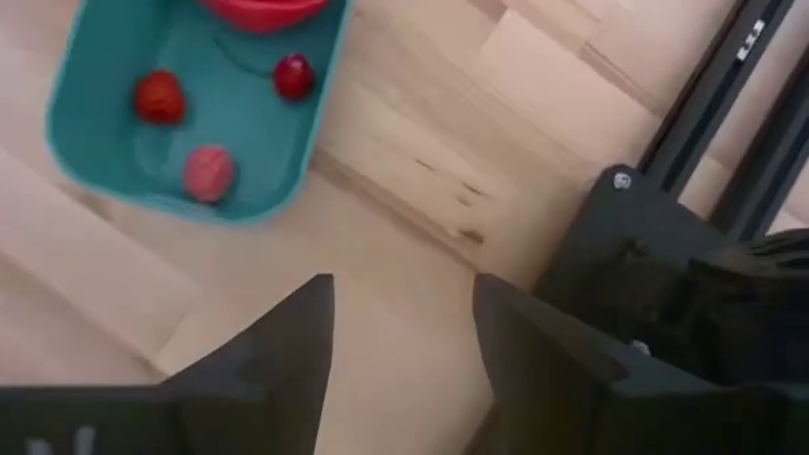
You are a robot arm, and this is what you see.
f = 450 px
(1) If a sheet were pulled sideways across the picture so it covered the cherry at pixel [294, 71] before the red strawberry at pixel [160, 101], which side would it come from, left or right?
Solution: Right.
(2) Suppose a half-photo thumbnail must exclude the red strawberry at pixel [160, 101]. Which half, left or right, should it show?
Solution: Right.
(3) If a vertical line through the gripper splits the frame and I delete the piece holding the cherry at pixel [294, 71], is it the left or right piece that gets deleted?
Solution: Left.
